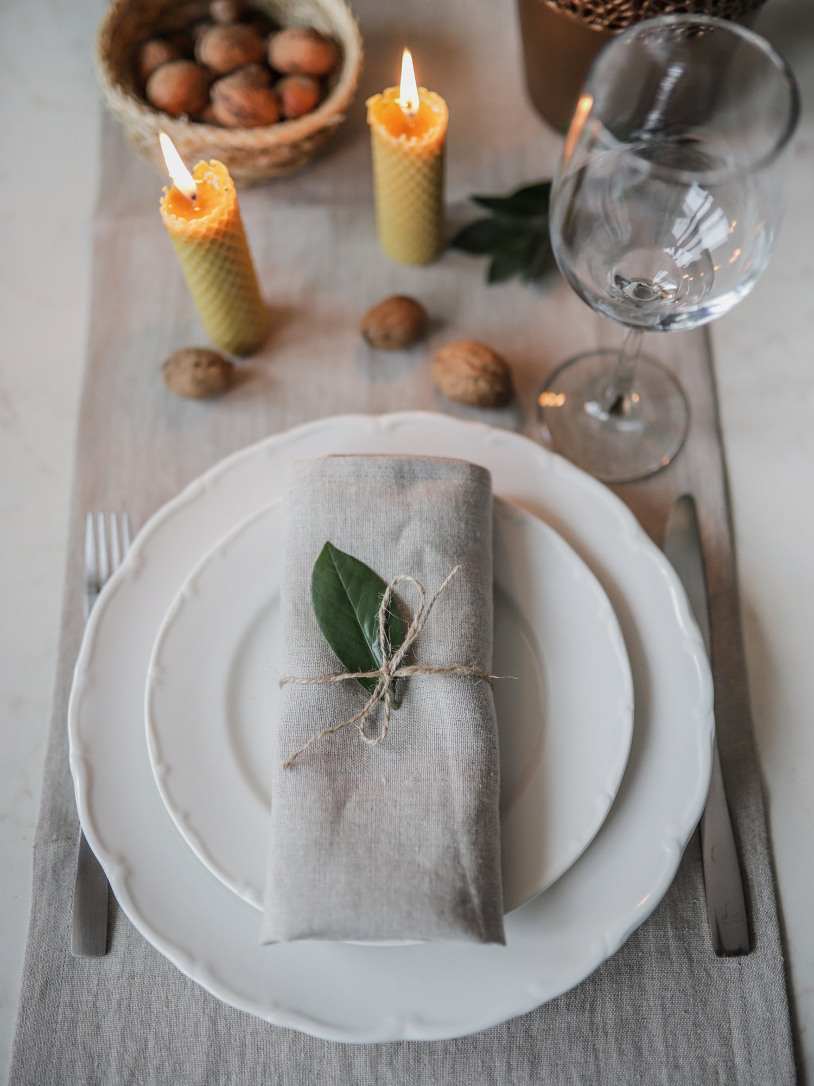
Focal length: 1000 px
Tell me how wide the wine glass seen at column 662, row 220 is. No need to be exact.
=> Close to 0.10m.
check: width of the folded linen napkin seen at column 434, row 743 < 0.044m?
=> no
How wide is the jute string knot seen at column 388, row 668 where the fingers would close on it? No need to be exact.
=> 0.05m, roughly.
